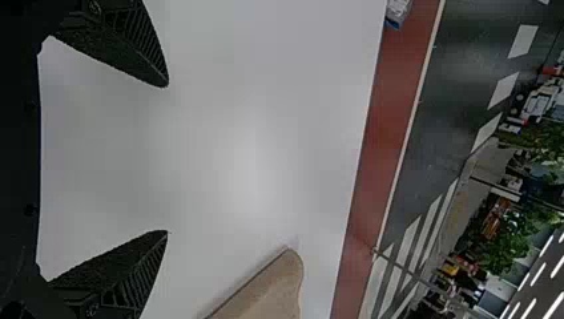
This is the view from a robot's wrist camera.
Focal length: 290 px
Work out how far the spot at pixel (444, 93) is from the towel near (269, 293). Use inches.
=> 138.5
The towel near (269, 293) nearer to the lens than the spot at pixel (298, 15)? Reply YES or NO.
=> NO
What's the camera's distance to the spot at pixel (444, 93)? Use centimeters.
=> 324.8
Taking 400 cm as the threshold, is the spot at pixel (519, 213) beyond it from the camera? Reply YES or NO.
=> YES
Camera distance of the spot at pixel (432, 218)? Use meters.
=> 5.218
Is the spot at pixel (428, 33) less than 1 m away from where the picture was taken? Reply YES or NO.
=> NO
